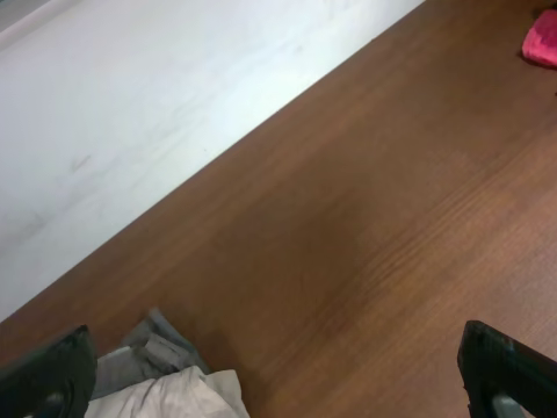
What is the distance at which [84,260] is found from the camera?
2.352 feet

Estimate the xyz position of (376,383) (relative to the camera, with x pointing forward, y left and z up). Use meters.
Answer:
(0.484, -0.127, -0.226)

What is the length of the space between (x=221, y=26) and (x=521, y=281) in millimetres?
590

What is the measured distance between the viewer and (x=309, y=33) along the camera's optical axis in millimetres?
731

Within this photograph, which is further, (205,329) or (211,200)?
(211,200)

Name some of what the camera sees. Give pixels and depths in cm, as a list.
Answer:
- beige shorts [176, 398]: 46.8 cm
- white wall [82, 129]: 57.5 cm

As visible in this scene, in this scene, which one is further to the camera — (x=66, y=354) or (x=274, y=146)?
(x=274, y=146)

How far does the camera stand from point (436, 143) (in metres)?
0.660

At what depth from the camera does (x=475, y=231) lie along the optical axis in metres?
0.559

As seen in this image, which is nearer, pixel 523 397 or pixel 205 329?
pixel 523 397

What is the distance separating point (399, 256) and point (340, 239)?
3.72 inches

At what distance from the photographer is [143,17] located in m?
0.534

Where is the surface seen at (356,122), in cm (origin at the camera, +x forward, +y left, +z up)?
(73.1, -15.2, 16.8)

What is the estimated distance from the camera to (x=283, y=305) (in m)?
0.572

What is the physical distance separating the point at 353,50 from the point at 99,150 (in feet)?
1.875

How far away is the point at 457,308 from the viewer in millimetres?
509

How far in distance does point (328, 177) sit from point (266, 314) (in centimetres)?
26.5

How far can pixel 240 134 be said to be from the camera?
2.546 feet
